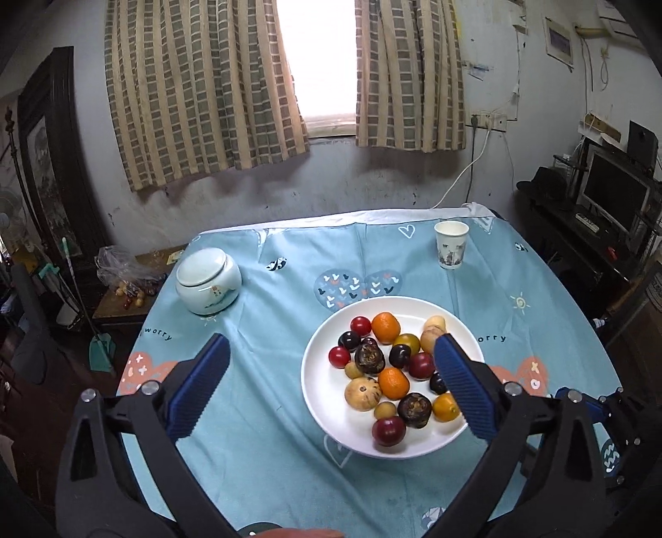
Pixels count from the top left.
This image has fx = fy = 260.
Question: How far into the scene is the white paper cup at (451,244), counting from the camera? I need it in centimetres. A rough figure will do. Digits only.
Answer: 45

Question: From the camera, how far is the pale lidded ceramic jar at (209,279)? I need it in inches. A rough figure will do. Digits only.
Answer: 16

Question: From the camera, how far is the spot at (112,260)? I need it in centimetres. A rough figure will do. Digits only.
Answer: 79

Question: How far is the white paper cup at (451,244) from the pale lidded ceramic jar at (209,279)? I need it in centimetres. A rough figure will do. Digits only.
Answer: 45

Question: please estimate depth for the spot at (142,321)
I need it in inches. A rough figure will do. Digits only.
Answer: 33

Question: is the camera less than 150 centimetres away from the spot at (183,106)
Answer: Yes

